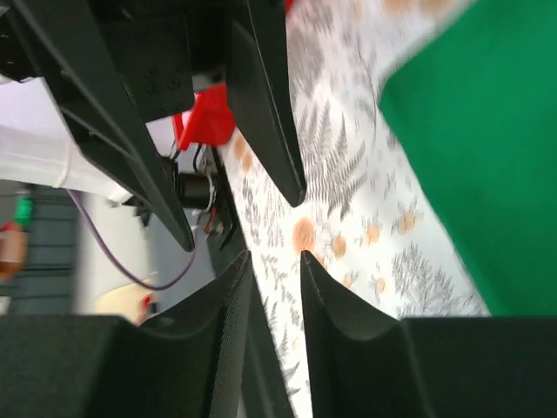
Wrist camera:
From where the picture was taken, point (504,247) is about 7.6 in away.
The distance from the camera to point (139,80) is 5.8 in.
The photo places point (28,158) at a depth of 15.1 in.
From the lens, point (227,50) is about 6.2 in away.
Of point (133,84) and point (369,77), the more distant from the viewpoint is point (369,77).
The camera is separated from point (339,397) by 2.4 in.
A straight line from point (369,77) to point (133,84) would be 8.5 in long.
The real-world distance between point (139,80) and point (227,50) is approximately 1.7 in.
